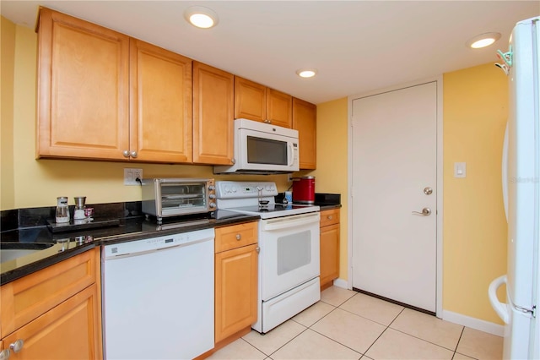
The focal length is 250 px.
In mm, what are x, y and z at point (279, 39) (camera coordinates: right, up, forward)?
(63, 918, 1634)

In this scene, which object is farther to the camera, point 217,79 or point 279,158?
point 279,158

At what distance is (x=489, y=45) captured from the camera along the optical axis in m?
1.69

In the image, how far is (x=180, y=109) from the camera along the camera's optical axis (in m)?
1.82

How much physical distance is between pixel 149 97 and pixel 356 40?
1.42 meters

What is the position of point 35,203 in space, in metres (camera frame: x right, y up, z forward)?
(-1.40, -0.14, 1.50)

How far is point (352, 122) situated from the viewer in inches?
107

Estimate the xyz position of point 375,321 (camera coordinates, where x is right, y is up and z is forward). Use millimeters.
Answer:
(888, -1194, 2113)

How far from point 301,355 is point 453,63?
8.07ft

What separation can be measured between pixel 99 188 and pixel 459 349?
2.75 meters

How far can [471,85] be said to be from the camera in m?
2.03

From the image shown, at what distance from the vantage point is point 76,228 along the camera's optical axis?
4.58 ft

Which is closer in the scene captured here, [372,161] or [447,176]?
[447,176]

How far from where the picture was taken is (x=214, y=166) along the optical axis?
234 centimetres

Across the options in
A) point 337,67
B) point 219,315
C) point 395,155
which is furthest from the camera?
point 395,155

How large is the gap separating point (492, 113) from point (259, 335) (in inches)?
97.6

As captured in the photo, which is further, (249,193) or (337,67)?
(249,193)

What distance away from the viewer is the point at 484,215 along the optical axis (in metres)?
1.97

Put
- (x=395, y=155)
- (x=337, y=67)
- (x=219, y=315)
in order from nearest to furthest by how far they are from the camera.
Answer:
(x=219, y=315)
(x=337, y=67)
(x=395, y=155)

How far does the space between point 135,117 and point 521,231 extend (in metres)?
1.94

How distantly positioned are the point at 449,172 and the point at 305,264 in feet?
4.82

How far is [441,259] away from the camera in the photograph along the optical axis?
217 centimetres

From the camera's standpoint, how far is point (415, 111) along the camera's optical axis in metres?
2.31
